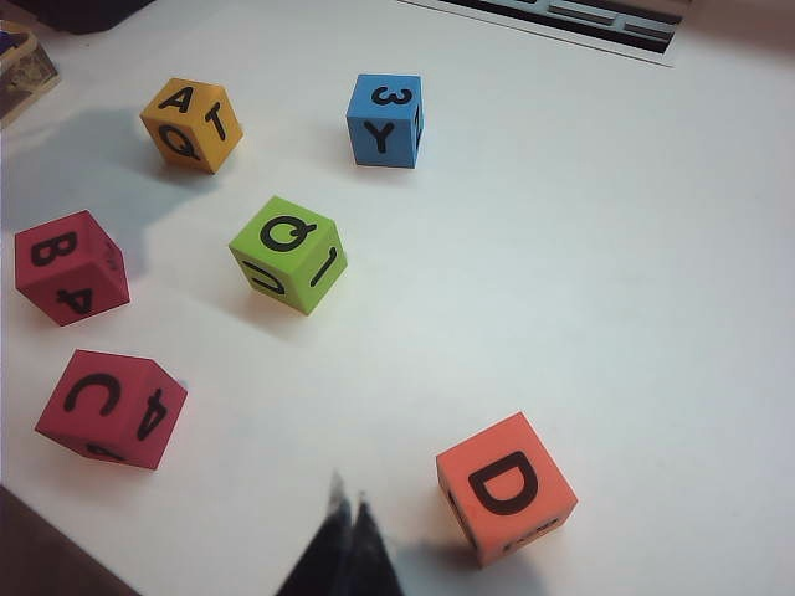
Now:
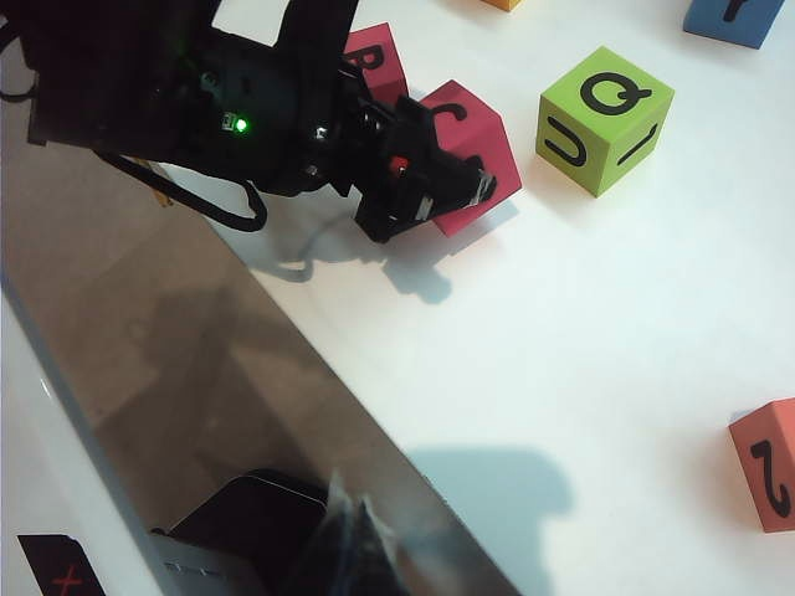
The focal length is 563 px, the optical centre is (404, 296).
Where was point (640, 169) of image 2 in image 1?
[339, 283]
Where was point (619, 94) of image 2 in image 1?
[291, 233]
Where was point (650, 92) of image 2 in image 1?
[315, 226]
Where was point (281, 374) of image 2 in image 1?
hidden
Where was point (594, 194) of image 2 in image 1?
[305, 313]
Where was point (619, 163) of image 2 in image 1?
[312, 284]
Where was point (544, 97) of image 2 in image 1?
[232, 247]
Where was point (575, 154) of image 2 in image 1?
[275, 285]
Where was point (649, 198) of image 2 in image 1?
[350, 305]
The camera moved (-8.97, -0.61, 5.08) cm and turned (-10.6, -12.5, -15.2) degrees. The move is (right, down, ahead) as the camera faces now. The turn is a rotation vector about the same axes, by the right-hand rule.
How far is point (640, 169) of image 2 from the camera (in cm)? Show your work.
Match in image 1: (339, 283)
Lens distortion: small
Corrected for the turn = (339, 283) rotated by (10.6, 12.5, 15.2) degrees = (481, 177)
Disparity in x = 481 - 640 = -159 px
Pixels from centre = 481 - 404 = 77 px
Depth = (focal length * move right - pixels from centre * move ahead) / disparity = (563 * (-8.97) - 77 * 5.08) / (-159) = (-5050.11 - 391.16) / (-159) = -5441.27 / (-159) = 34.2 cm
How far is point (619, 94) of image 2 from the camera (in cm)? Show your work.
Match in image 1: (291, 233)
Lens distortion: small
Corrected for the turn = (291, 233) rotated by (10.6, 12.5, 15.2) degrees = (447, 115)
Disparity in x = 447 - 619 = -172 px
Pixels from centre = 447 - 404 = 43 px
Depth = (focal length * move right - pixels from centre * move ahead) / disparity = (563 * (-8.97) - 43 * 5.08) / (-172) = (-5050.11 - 218.44) / (-172) = -5268.55 / (-172) = 30.6 cm
